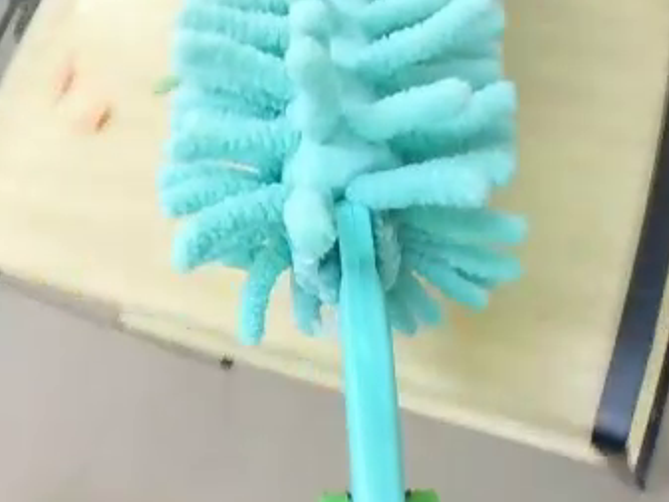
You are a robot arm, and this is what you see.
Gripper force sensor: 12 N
The spot at (86,229) or the point at (20,485), which one's closer? The spot at (86,229)
At what distance from the camera does the duster at (336,114) appear? I need it in inches. About 5.5 in
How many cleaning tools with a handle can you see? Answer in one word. One
Which one is closer to the lens, the point at (16,207) or the point at (276,403), in this image? The point at (16,207)
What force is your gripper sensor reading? My gripper force sensor reads 12 N.
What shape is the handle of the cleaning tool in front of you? The handle is long, straight and narrow.
Order the point at (8,233) and the point at (342,104) by distance to the camera: which is closest? The point at (342,104)
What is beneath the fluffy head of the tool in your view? A pale yellow surface
